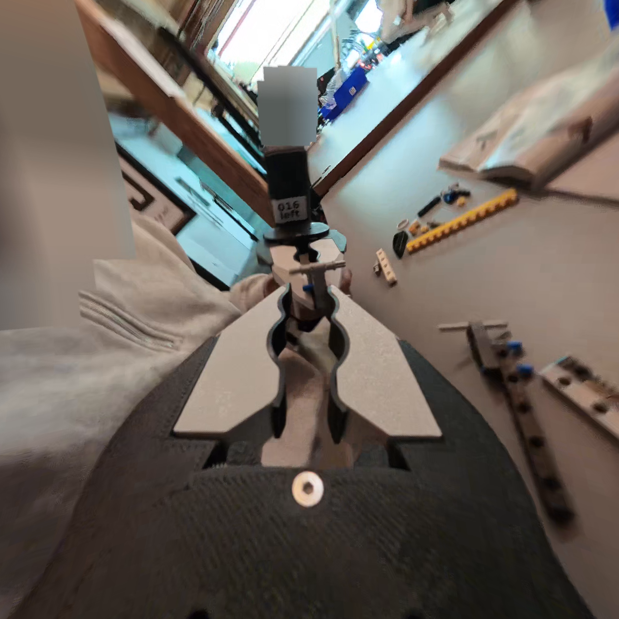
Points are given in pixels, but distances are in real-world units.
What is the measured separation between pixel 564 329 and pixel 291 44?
6.69 m

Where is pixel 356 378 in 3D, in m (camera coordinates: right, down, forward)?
(0.014, 0.021, 0.078)

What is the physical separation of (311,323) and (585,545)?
0.799 feet

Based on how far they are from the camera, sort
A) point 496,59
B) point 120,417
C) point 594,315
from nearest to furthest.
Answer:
point 594,315
point 120,417
point 496,59

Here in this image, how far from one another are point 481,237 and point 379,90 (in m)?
1.13

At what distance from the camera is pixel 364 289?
12.42 inches

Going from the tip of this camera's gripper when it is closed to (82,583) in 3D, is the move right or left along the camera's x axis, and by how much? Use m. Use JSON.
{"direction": "left", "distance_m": 0.034}

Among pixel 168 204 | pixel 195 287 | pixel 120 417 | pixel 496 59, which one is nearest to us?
pixel 120 417

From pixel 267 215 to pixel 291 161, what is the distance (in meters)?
1.78

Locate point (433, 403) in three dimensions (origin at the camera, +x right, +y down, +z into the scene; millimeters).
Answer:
(34, 26, 71)

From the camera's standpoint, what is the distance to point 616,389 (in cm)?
11.9

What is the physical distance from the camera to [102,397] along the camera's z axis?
0.613 ft

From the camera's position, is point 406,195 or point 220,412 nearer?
point 220,412

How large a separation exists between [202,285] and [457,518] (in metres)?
0.35

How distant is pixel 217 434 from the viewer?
0.207 ft

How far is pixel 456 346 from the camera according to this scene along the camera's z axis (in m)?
0.19

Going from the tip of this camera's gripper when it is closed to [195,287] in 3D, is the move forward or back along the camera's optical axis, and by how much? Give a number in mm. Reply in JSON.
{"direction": "forward", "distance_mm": 177}

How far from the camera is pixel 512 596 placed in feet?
0.13

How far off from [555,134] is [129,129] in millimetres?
6250

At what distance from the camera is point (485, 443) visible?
62 millimetres

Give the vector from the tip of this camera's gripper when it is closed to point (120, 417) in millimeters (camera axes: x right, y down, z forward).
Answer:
(-135, 92, 32)

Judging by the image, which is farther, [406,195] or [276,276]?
[406,195]

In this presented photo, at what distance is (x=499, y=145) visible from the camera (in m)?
0.28

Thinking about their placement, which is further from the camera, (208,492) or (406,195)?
(406,195)

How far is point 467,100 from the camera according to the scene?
0.44 meters

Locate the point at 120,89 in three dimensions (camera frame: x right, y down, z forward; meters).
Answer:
(-2.961, -3.445, 4.060)

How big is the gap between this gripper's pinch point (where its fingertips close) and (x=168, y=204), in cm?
67.2
